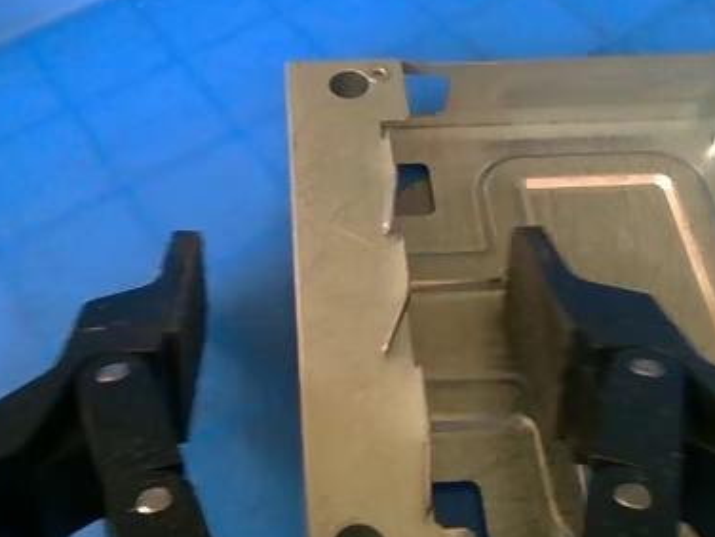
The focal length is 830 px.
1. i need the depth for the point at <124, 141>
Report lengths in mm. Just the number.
234
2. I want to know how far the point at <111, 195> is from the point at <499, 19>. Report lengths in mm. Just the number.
135
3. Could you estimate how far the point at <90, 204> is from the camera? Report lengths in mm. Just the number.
218
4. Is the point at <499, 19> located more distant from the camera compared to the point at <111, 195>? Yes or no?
yes
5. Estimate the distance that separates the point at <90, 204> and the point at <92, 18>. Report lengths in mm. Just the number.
81
